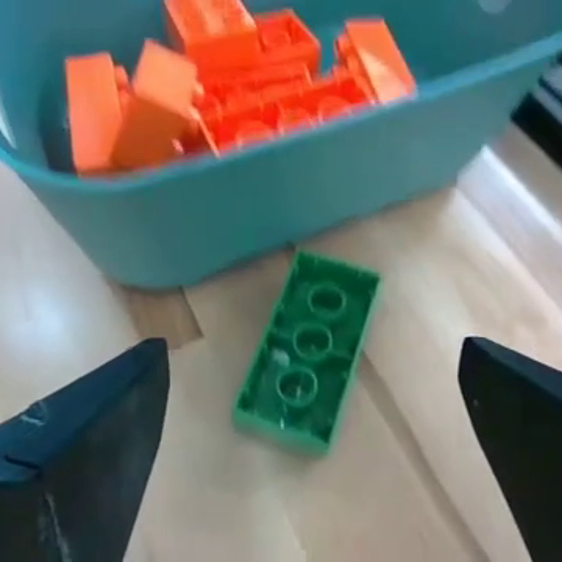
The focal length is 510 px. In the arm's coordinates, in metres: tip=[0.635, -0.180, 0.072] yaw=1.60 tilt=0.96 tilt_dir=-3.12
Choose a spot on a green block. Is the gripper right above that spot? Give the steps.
Green block: at (300, 377)
Where the gripper would land: (311, 438)
Offset right in the image ~ -0.003 m
Offset up in the image ~ 0.020 m
Image right, in the arm's axes = (cos(yaw), sin(yaw)) = (cos(1.60), sin(1.60)) = (-0.029, 1.000)
Image up, in the arm's axes = (-sin(yaw), cos(yaw)) = (-1.000, -0.029)
Move = offset right * image right + offset up * image up = -0.003 * (-0.029, 1.000) + 0.020 * (-1.000, -0.029) = (-0.020, -0.004) m
Goal = tip + move = (0.635, -0.180) + (-0.020, -0.004) = (0.615, -0.184) m
Distance to move = sqrt((-0.020)**2 + (-0.004)**2) = 0.02040 m
Lined up (within 0.02 m)? 0.02040 >= 0.02, so no
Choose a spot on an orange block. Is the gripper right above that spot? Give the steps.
Orange block: at (161, 114)
Where the gripper would land: (311, 438)
Offset right in the image ~ -0.050 m
Offset up in the image ~ 0.096 m
Image right, in the arm's axes = (cos(yaw), sin(yaw)) = (cos(1.60), sin(1.60)) = (-0.029, 1.000)
Image up, in the arm's axes = (-sin(yaw), cos(yaw)) = (-1.000, -0.029)
Move = offset right * image right + offset up * image up = -0.050 * (-0.029, 1.000) + 0.096 * (-1.000, -0.029) = (-0.095, -0.053) m
Goal = tip + move = (0.635, -0.180) + (-0.095, -0.053) = (0.540, -0.233) m
Distance to move = sqrt((-0.095)**2 + (-0.053)**2) = 0.109 m
Lined up (within 0.02 m)? 0.109 >= 0.02, so no
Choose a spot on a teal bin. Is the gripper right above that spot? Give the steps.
Teal bin: at (164, 224)
Where the gripper would land: (311, 438)
Offset right in the image ~ -0.044 m
Offset up in the image ~ 0.050 m
Image right, in the arm's axes = (cos(yaw), sin(yaw)) = (cos(1.60), sin(1.60)) = (-0.029, 1.000)
Image up, in the arm's axes = (-sin(yaw), cos(yaw)) = (-1.000, -0.029)
Move = offset right * image right + offset up * image up = -0.044 * (-0.029, 1.000) + 0.050 * (-1.000, -0.029) = (-0.049, -0.045) m
Goal = tip + move = (0.635, -0.180) + (-0.049, -0.045) = (0.586, -0.225) m
Distance to move = sqrt((-0.049)**2 + (-0.045)**2) = 0.067 m
Lined up (within 0.02 m)? 0.067 >= 0.02, so no
